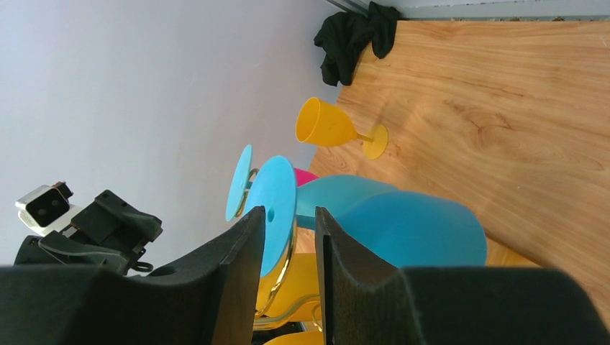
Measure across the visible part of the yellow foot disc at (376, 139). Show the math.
Real size ≈ 7.3 cm
Edge pixels: (369, 159), (382, 125)
Size in pixels = √((382 - 369)² + (159 - 125)²) = 36 px
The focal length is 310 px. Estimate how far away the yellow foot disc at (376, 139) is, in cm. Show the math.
Distance from the camera = focal length × real size / size in pixels = 310 × 7.3 / 36 = 62.9 cm
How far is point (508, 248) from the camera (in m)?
0.364
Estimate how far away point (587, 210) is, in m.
0.319
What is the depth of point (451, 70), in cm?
50.8
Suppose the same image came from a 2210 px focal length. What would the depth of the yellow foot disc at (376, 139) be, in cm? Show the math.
Distance from the camera = focal length × real size / size in pixels = 2210 × 7.3 / 36 = 448.1 cm
